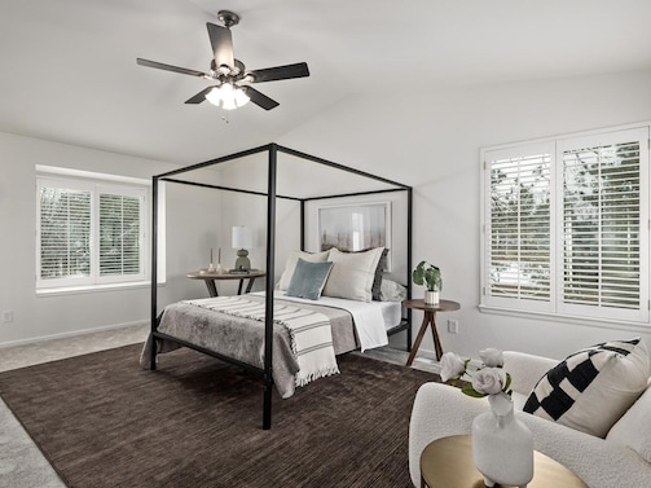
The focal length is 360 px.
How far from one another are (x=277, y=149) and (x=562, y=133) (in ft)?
8.49

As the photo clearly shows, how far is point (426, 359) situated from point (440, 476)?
2.89m

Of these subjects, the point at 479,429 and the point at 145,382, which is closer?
the point at 479,429

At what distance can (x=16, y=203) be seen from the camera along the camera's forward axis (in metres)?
3.96

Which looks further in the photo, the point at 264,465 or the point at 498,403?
the point at 264,465

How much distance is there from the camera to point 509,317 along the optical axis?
11.8ft

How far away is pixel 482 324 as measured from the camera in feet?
12.2

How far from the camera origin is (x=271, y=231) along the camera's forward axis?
242 cm

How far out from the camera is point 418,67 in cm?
343

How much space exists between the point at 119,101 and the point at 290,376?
331cm

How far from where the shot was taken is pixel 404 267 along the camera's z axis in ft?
14.0

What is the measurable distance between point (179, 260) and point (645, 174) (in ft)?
18.1

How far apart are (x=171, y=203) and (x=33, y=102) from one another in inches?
90.6

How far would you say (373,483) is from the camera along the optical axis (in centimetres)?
185

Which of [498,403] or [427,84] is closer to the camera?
[498,403]

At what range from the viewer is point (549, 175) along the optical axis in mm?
3363

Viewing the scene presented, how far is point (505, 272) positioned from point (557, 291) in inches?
17.2

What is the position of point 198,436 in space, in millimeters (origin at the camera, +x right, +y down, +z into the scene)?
(-798, 1203, 2214)

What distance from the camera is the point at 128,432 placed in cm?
223

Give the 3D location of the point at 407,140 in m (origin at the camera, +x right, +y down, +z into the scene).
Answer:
(0.91, -1.18, 4.21)

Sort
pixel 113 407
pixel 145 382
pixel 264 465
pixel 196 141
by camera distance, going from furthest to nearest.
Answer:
pixel 196 141 > pixel 145 382 > pixel 113 407 > pixel 264 465

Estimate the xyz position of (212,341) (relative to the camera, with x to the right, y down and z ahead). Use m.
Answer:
(-0.93, 0.79, 2.90)

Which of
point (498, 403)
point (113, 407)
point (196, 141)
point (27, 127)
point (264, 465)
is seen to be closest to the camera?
point (498, 403)
